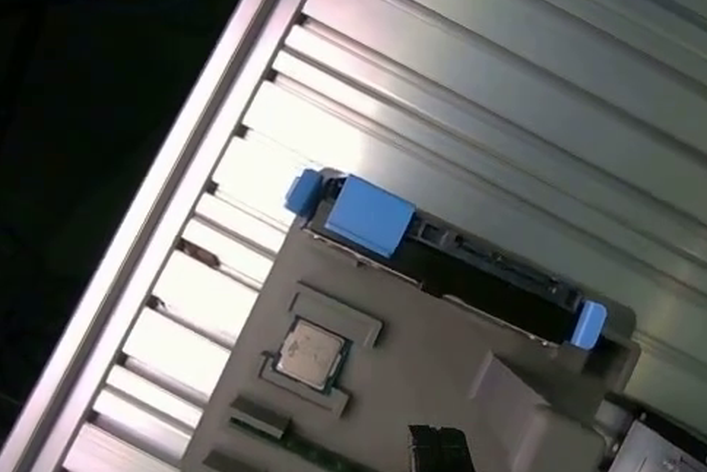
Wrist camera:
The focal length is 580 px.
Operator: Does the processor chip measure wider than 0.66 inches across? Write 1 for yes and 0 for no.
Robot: 1
